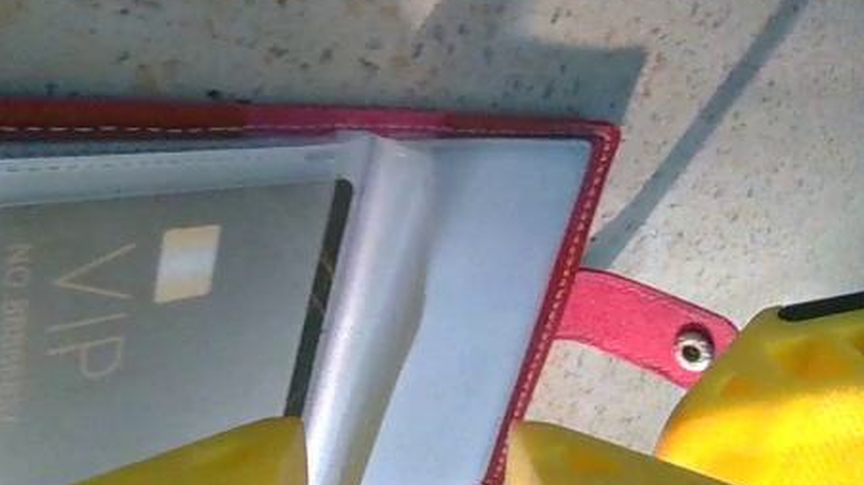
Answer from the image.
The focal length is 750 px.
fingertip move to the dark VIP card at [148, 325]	4cm left; 1cm up; 1cm forward
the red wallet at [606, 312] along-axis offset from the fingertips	9cm
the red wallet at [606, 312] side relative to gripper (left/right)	Right
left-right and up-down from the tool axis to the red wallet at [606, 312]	5cm right; 5cm down
